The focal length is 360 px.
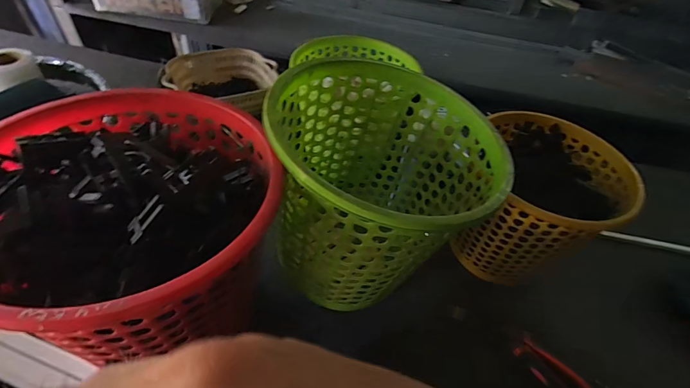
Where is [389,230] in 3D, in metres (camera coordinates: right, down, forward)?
(0.037, 0.031, 0.302)

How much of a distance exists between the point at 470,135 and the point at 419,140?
8.0 centimetres

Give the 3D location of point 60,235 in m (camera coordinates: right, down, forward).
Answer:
(-0.222, 0.032, 0.280)

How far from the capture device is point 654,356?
580 millimetres

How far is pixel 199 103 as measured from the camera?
0.37 meters

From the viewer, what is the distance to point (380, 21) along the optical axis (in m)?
1.56

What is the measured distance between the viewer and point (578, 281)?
83.0 cm

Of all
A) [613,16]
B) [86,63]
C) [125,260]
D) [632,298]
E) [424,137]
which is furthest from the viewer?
[613,16]

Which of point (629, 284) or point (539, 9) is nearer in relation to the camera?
point (629, 284)

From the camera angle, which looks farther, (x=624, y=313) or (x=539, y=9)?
(x=539, y=9)

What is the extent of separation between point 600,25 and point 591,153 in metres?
1.44

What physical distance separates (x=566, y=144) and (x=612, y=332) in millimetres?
426

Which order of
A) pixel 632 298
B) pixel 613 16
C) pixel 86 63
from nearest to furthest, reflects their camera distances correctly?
pixel 632 298
pixel 86 63
pixel 613 16

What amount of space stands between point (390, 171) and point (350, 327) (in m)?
0.23

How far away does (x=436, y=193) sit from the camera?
0.48 metres

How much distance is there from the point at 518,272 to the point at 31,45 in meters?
1.25

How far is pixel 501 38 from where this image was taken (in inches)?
63.80

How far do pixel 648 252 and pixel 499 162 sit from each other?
50.1 cm

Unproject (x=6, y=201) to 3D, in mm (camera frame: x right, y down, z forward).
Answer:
(-261, 6, 277)

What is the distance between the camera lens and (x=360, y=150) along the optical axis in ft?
1.73

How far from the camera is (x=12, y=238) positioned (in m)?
0.27

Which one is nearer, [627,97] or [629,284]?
[629,284]

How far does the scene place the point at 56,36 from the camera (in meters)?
1.76
